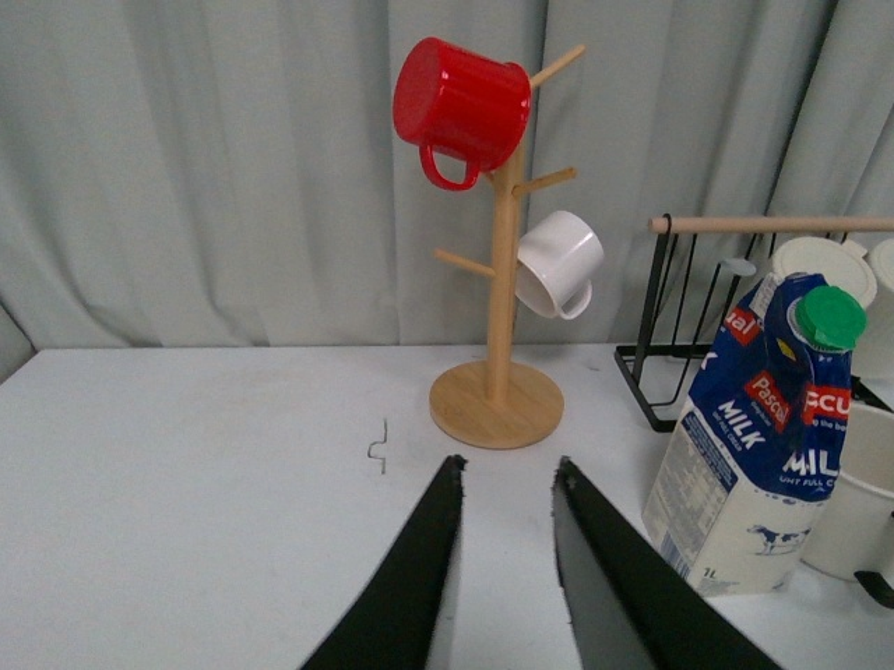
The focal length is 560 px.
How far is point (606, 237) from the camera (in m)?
0.53
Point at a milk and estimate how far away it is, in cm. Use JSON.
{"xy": [760, 445], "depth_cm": 30.0}
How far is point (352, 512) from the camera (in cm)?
41.9
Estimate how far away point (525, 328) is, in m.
0.61
